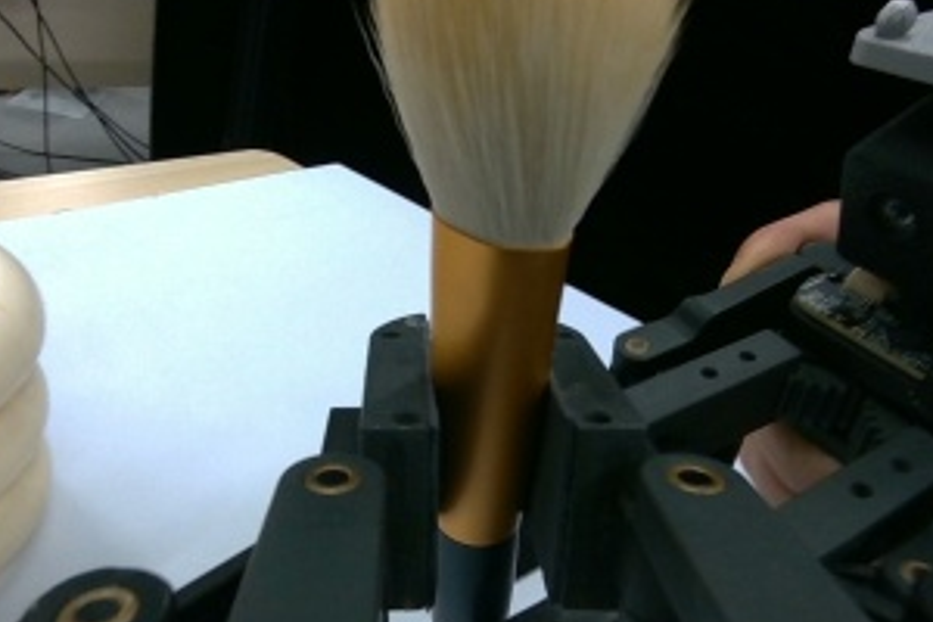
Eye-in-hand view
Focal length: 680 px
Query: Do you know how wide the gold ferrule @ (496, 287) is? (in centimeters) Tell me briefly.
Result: The real-world width of the gold ferrule @ (496, 287) is close to 1.4 cm.
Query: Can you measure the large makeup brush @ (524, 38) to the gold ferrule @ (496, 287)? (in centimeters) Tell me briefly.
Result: distance from the large makeup brush @ (524, 38) to the gold ferrule @ (496, 287) is roughly 2.7 cm
